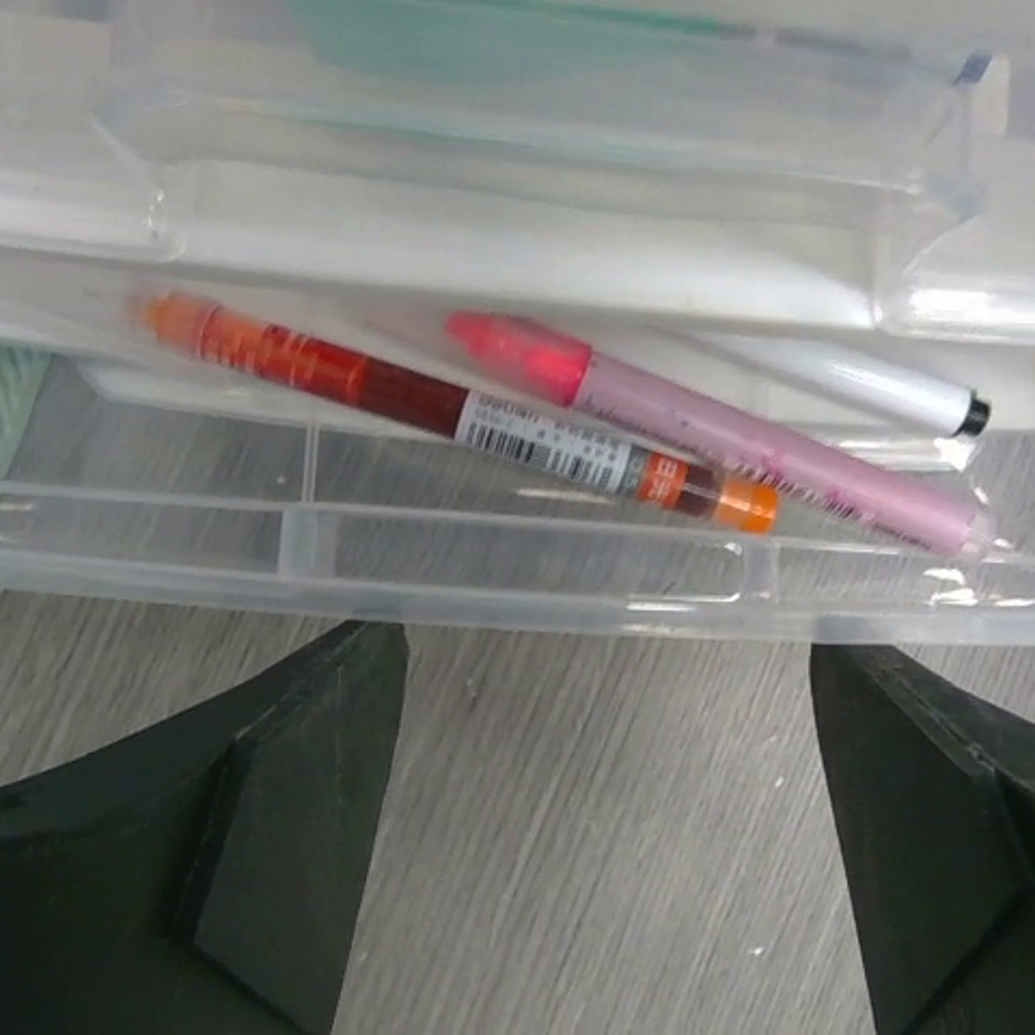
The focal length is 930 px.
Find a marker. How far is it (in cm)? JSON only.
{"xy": [548, 365], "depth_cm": 15.7}
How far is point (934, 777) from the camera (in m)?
0.093
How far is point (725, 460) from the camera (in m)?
0.167
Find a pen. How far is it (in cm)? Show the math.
Location: (229, 339)
Edges: (133, 305), (773, 519)
Size in pixels = sqrt((773 - 133)^2 + (519 - 305)^2) = 675 px
Physical size: about 11.8 cm
Distance = focal length * physical size / size in pixels = 930 * 11.8 / 675 = 16.3 cm
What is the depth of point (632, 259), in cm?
11.1
